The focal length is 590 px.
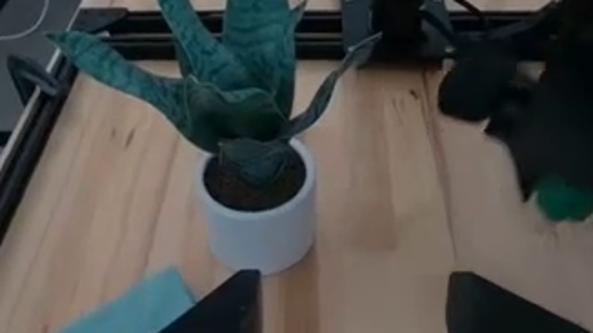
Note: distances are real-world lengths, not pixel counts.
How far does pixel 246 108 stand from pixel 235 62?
6.7 cm

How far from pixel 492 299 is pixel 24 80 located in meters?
0.651

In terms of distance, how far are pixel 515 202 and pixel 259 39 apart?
27.8 cm

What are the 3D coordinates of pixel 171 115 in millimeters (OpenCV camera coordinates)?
(-78, -32, 374)

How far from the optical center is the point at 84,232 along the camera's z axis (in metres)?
0.516

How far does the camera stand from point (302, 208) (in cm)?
44.8

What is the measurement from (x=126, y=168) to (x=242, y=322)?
514 mm

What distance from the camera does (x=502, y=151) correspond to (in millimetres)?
576

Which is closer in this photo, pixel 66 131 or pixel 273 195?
pixel 273 195

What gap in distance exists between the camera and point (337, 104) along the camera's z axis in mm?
632

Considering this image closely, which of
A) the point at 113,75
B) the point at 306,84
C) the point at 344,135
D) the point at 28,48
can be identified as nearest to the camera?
the point at 113,75

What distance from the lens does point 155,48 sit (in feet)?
2.295

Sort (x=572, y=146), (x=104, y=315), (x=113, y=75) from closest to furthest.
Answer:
1. (x=572, y=146)
2. (x=113, y=75)
3. (x=104, y=315)

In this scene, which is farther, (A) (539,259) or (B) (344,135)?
(B) (344,135)

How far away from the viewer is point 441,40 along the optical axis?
2.191ft

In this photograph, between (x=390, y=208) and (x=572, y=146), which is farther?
(x=390, y=208)

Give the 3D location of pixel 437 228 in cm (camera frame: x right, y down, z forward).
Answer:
(12.2, 5.4, 50.8)

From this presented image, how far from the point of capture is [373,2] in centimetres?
66.5

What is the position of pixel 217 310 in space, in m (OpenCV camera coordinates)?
(-0.012, 0.021, 0.086)

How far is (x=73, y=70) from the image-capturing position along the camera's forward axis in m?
0.675

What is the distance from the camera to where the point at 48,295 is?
469 millimetres

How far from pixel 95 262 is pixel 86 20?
1.183 ft

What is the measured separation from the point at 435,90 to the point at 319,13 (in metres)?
0.181
